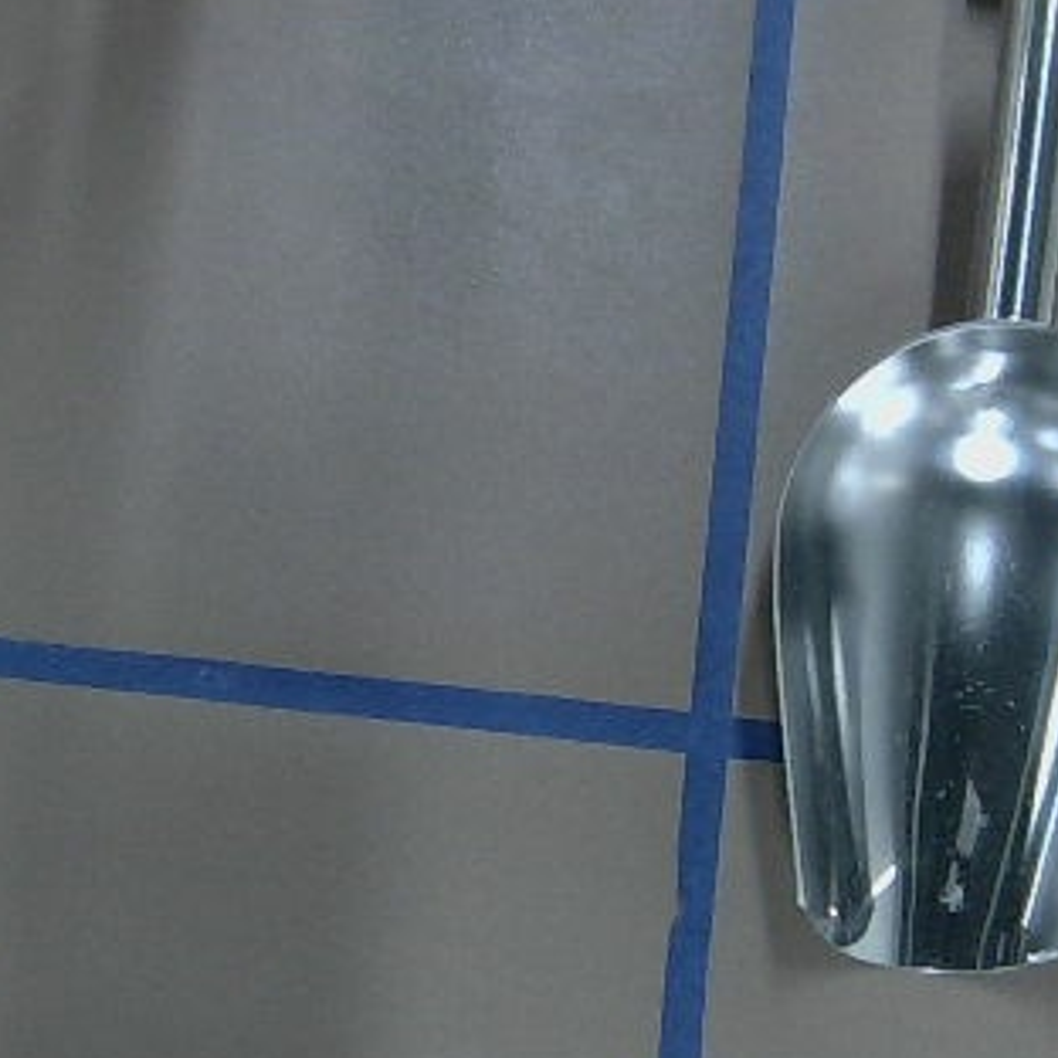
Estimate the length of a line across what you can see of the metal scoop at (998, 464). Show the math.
Physical span ≈ 19.6 cm
Endpoints: (998, 93), (998, 964)
Span in pixels = 964 − 93 = 871 px
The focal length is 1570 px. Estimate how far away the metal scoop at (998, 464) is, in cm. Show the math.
Distance from the camera = focal length × physical span ÷ span in pixels = 1570 × 19.6 ÷ 871 = 35.3 cm
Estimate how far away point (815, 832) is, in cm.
35.7
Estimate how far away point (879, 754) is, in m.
0.35
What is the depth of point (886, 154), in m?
0.40
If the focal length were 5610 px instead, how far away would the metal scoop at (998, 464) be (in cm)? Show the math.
Distance from the camera = focal length × physical span ÷ span in pixels = 5610 × 19.6 ÷ 871 = 126.2 cm
